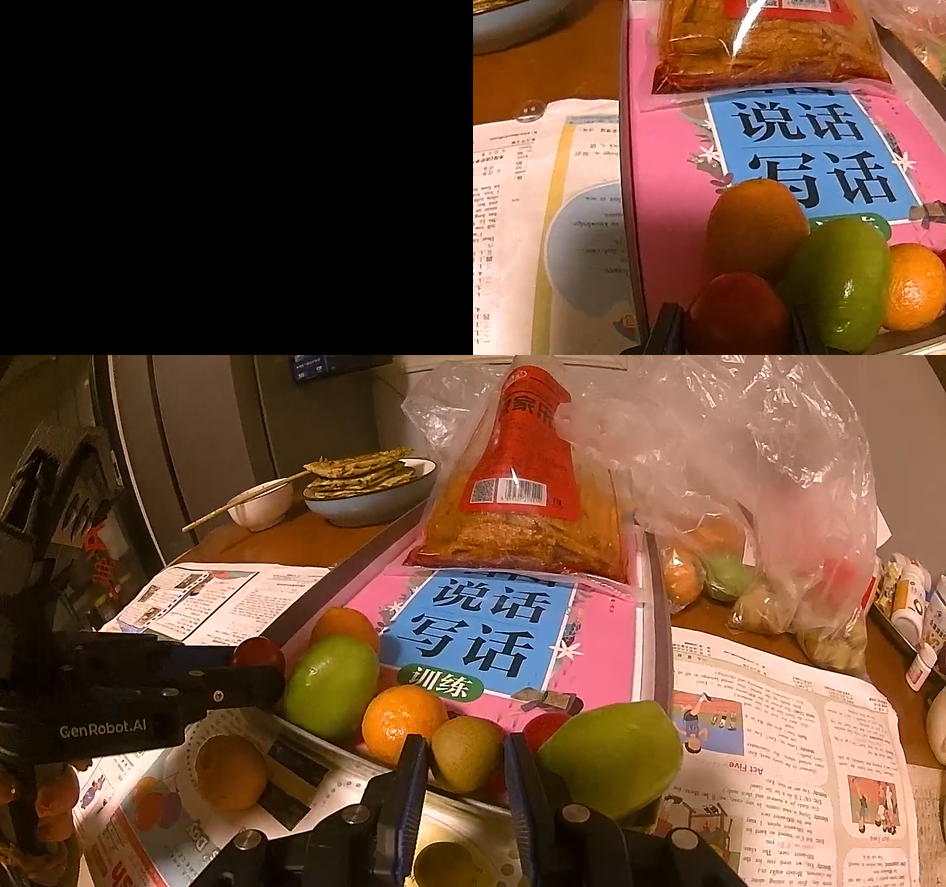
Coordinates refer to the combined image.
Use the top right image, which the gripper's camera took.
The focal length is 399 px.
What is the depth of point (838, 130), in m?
0.248
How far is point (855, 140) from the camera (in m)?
0.244
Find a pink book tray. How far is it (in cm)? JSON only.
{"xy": [671, 160], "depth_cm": 20.7}
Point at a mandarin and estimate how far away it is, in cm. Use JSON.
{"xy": [917, 285], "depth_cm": 14.9}
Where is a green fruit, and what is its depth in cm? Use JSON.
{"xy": [842, 281], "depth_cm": 12.6}
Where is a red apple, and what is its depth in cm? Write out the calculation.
Position in the image: (737, 320)
Edge pixels: (685, 324), (788, 324)
Span in the image = 788 - 685 = 103 px
True span ≈ 3.0 cm
Depth = focal length * true span / span in the image = 399 * 3.0 / 103 = 11.6 cm
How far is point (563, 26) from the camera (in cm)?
30.2
